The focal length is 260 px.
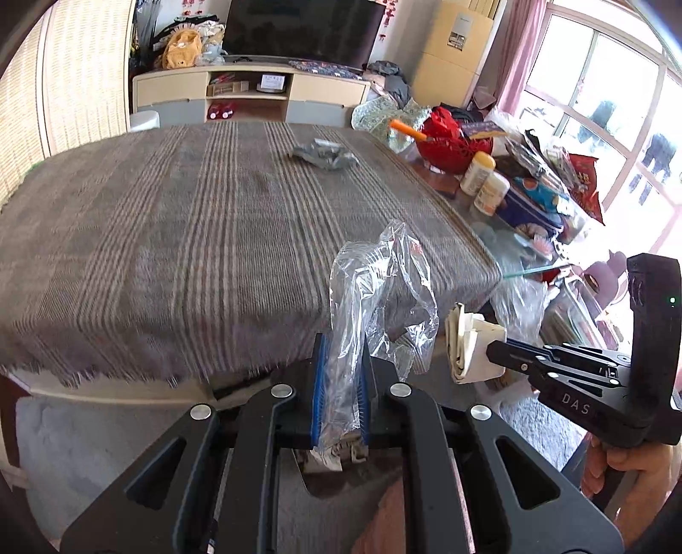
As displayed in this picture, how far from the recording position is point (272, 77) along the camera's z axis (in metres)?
1.17

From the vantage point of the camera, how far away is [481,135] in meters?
0.50

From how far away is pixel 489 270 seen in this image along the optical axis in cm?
33.6

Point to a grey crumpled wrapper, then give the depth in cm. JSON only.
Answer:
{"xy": [325, 154], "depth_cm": 39.9}

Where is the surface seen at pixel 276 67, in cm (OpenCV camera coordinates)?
(-37.9, -120.0, 113.2)

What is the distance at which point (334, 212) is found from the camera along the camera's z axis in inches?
13.13

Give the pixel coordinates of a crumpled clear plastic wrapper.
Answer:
(379, 293)

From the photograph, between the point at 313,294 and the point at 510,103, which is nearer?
the point at 313,294

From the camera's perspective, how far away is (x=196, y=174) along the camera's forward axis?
327 millimetres

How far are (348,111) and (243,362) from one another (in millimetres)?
1637

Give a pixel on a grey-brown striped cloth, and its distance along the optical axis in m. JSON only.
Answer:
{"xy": [192, 238], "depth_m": 0.246}

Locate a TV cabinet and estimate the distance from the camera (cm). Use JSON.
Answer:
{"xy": [252, 96], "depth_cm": 123.2}

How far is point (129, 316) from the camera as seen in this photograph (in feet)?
0.56

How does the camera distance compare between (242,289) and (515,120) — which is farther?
(515,120)

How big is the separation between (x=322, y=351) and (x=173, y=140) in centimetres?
53.6

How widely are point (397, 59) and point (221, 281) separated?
2267 mm

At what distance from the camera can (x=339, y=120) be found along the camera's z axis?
1.48 m

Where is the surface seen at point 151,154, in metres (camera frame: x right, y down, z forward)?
(-0.349, -0.222, 0.350)

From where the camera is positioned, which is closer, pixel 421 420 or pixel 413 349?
pixel 421 420

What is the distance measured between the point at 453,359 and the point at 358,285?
10.6 cm

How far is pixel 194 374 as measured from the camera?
0.27 metres

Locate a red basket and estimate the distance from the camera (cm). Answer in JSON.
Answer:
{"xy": [451, 144], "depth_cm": 49.5}
